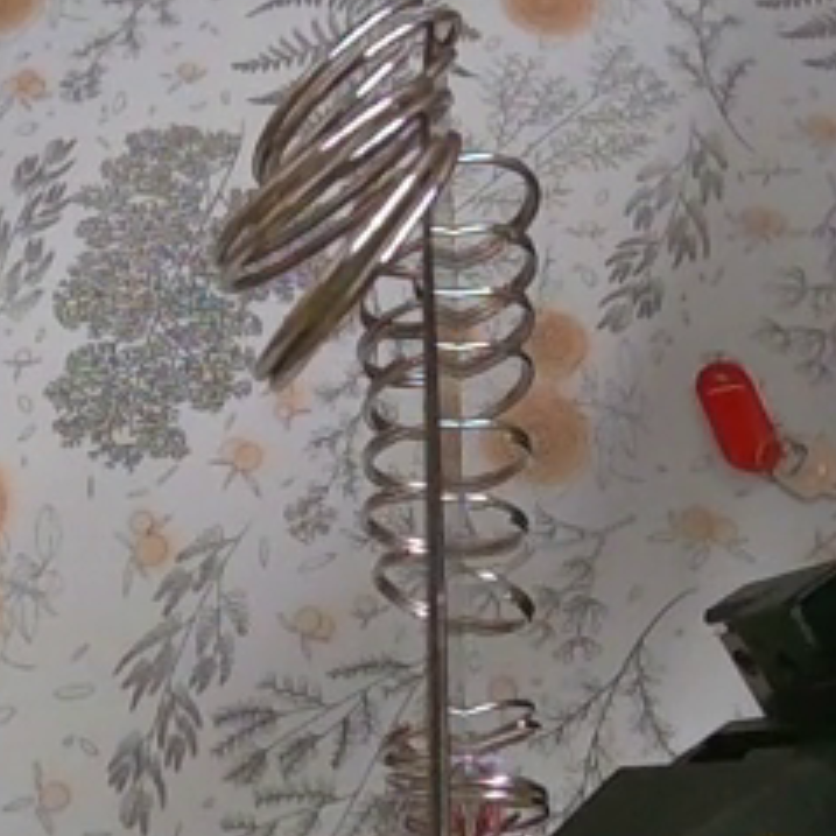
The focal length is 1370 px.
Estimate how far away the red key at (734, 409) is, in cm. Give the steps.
True size ~ 4.7 cm
Opposite edges: (711, 363), (766, 473)
Size in pixels = sqrt((766 - 711)**2 + (473 - 363)**2) = 123 px
Depth = focal length * true size / size in pixels = 1370 * 4.7 / 123 = 52.3 cm
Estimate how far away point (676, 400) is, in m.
0.51
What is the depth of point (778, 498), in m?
0.49
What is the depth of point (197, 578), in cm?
46.9
